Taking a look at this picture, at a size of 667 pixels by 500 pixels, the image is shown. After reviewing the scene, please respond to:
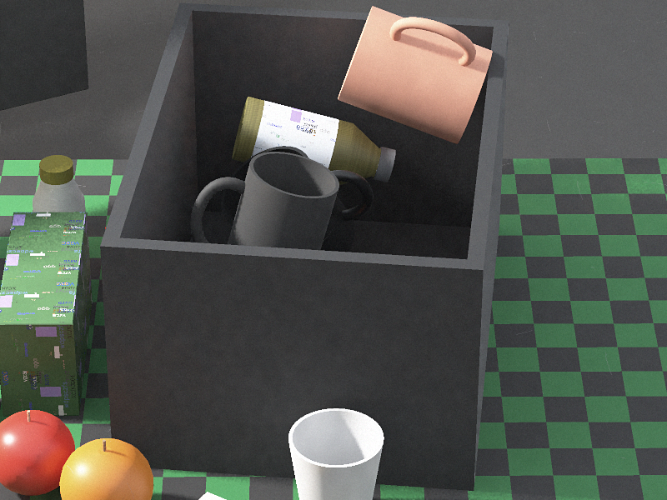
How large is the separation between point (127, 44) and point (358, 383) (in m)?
2.584

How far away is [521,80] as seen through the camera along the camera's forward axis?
4450 mm

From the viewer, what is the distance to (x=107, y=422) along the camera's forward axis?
2.166m

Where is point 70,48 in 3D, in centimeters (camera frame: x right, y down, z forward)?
(-24.5, -18.8, 237.8)

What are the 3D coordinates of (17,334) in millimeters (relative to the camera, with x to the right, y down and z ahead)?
(-264, 71, 2123)

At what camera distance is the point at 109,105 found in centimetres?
437.6

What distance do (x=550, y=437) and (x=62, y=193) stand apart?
487 millimetres

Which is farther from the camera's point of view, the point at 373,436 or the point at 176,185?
the point at 176,185

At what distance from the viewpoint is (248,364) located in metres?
2.043

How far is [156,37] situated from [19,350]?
8.160 ft

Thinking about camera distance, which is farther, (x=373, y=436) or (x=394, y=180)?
(x=394, y=180)

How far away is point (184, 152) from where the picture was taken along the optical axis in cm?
232.0

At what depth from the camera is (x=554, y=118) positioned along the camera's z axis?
434.3 centimetres

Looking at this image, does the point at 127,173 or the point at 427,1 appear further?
the point at 427,1

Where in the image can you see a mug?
(416, 73)

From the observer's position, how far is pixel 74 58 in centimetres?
238.6

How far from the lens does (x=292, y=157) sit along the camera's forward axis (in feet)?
6.996

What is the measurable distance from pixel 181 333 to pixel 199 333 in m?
0.015
